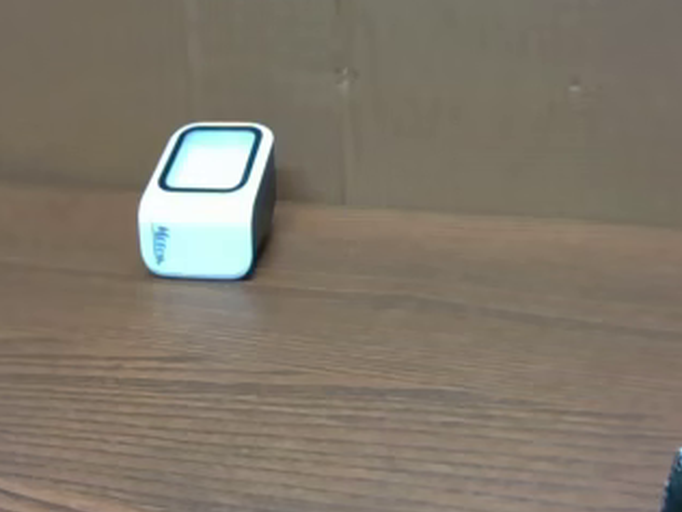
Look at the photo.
the surface at (119, 428) z distance from camera: 39 cm.
farther from camera (the surface at (98, 128) vs the surface at (519, 27)): The surface at (98, 128).
depth at the brown cardboard wall at (542, 16): 54 cm.
which nearer the surface at (78, 191) or the surface at (547, 452): The surface at (547, 452).
viewer distance to the surface at (67, 355): 45 cm.
distance camera to the surface at (102, 234): 62 cm.
